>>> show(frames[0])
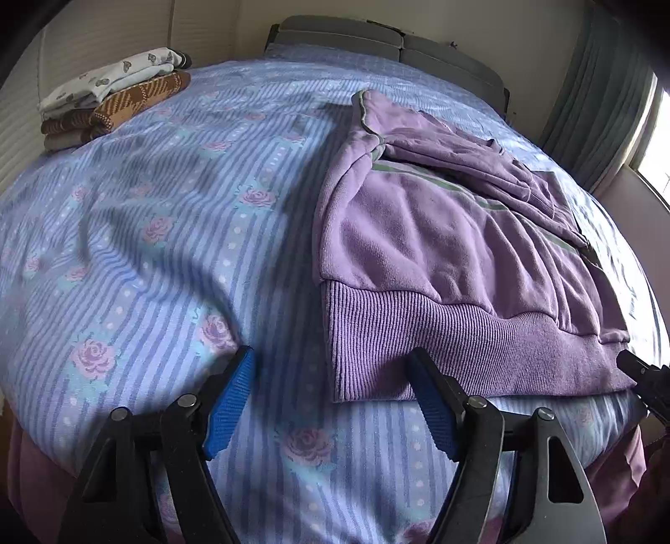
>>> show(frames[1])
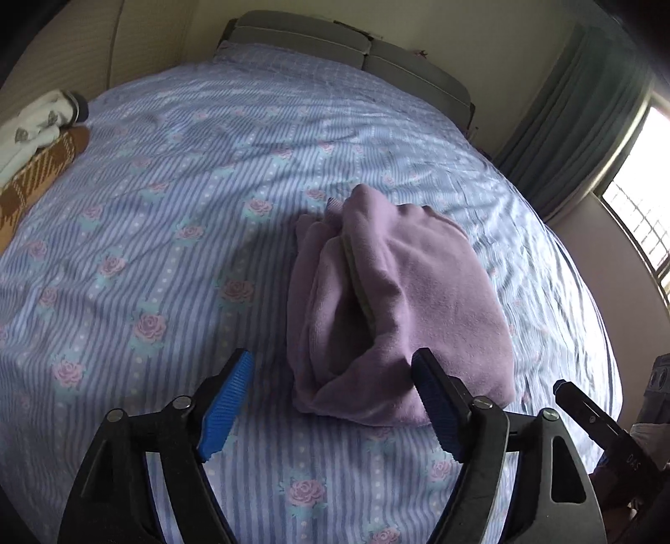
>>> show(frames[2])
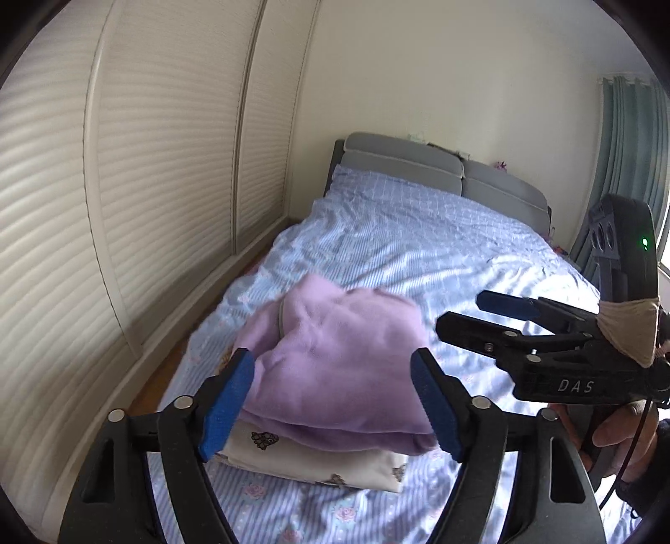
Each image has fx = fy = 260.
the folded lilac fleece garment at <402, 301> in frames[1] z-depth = 13cm
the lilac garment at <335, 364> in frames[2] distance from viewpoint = 18cm
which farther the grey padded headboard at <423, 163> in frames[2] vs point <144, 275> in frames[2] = the grey padded headboard at <423, 163> in frames[2]
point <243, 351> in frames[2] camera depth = 11cm
